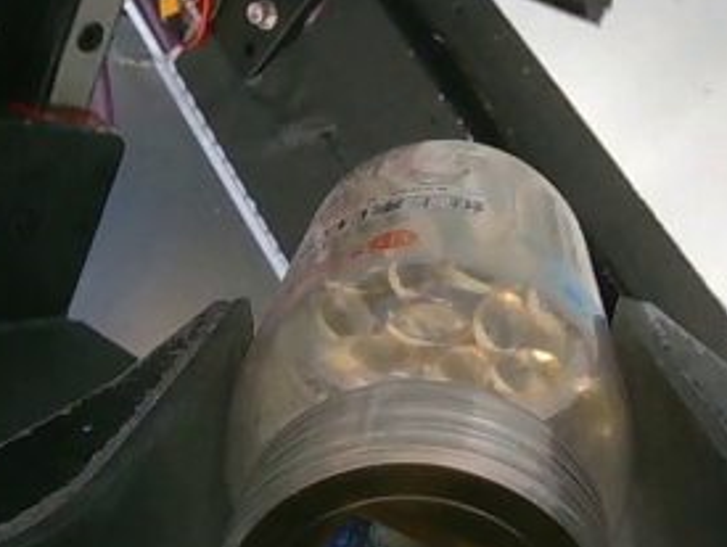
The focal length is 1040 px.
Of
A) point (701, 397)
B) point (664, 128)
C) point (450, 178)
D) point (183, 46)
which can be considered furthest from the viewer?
point (183, 46)

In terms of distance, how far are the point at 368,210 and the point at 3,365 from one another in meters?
0.070

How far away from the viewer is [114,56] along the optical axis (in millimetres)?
558

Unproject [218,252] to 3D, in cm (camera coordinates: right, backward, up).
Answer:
(-7.2, -52.4, 1.1)

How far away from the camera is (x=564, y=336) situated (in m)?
0.121

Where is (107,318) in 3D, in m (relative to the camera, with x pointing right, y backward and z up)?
(-0.143, -0.598, -0.024)

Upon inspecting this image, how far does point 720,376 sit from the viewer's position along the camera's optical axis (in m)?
0.107

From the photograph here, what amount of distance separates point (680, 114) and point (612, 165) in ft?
0.112

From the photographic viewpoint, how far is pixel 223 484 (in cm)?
12.5

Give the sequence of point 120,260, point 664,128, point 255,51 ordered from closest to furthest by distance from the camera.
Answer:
1. point 664,128
2. point 255,51
3. point 120,260

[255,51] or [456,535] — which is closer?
[456,535]

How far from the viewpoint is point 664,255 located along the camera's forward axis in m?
0.367

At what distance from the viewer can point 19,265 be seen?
18.6 centimetres

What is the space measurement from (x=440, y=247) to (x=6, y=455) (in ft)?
0.188

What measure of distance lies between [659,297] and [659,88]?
0.076 metres

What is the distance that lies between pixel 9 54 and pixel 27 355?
5.0 centimetres

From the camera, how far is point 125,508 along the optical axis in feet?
0.291

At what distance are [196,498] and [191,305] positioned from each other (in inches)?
17.23

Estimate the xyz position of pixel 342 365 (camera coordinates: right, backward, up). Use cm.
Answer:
(-0.2, -11.8, -1.0)

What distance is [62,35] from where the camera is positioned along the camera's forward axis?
176 millimetres

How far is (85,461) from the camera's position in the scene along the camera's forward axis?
0.293ft

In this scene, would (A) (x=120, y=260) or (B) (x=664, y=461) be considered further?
(A) (x=120, y=260)

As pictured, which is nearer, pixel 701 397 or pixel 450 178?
pixel 701 397
